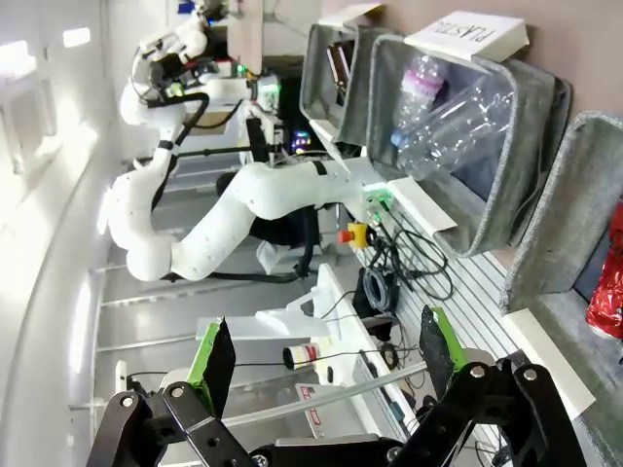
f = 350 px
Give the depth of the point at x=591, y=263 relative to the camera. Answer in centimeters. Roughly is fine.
Its depth is about 29 cm.
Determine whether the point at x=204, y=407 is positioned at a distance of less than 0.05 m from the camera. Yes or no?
No.
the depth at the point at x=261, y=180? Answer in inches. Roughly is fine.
The depth is 31 in.
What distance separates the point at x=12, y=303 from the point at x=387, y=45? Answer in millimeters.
Approximately 2429 mm.
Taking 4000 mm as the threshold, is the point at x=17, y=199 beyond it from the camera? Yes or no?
No.
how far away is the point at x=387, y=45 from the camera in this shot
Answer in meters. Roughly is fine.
0.45 m from the camera.
